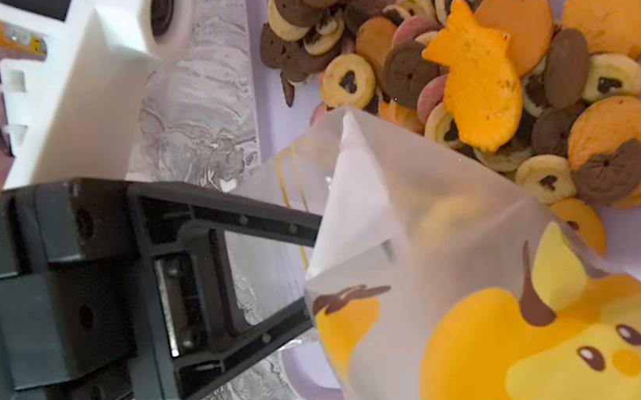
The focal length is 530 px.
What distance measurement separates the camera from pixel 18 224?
0.145 m

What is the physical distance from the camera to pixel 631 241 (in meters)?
0.227

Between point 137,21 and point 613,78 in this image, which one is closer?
point 137,21

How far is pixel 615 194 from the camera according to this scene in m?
0.210

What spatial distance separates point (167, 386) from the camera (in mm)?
166

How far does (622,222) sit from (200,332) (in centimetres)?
19.0

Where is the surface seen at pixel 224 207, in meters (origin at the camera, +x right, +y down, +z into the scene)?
(-0.028, 0.003, 0.172)

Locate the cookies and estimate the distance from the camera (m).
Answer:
(462, 23), 0.243 m

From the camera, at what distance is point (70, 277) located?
147 mm

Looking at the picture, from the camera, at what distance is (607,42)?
226mm

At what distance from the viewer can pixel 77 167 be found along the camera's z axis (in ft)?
0.623

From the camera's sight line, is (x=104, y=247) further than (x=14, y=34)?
No

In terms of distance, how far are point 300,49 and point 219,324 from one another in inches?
8.35

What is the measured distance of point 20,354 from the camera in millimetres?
141

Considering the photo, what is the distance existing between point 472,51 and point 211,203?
138 millimetres

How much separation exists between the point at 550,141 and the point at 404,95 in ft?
0.255

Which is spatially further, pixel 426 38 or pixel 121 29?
pixel 426 38

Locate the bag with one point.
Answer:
(585,390)

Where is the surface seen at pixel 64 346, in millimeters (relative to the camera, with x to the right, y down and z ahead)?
(-63, 35, 140)
